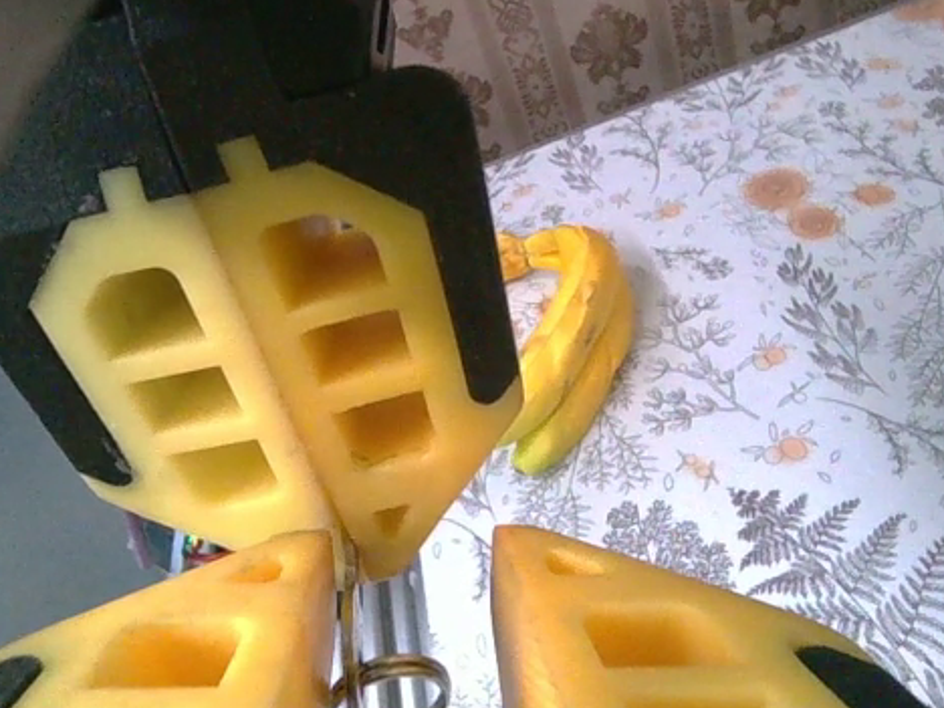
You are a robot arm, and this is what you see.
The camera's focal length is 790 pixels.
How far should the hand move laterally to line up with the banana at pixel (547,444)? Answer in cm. 7.6 centimeters right.
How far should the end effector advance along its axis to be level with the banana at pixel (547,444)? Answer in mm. The banana at pixel (547,444): 259 millimeters.
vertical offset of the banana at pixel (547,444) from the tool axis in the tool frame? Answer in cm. You'd move 18.7 centimeters down.
